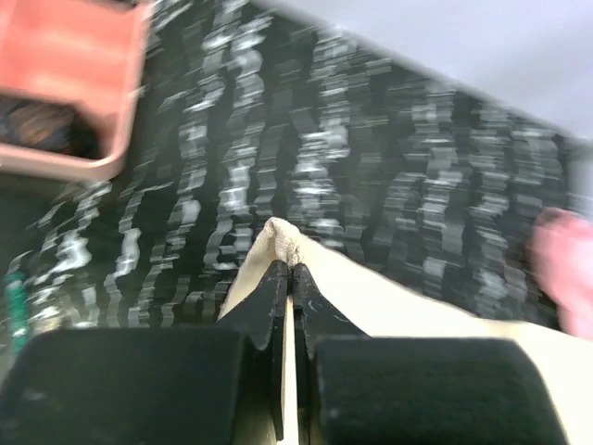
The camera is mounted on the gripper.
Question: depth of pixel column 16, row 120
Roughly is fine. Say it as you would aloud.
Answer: thirty-one centimetres

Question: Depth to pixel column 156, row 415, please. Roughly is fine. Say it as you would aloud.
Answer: three centimetres

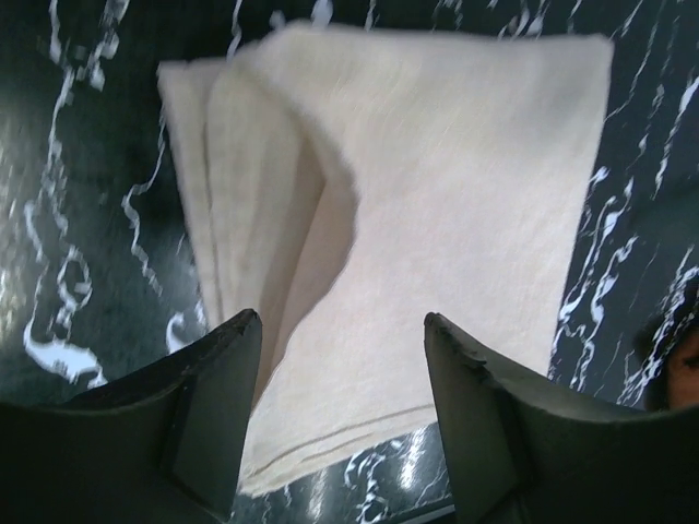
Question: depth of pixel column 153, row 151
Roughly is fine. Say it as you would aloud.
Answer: seventeen centimetres

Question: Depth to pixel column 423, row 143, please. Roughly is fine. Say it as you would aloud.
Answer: twenty-three centimetres

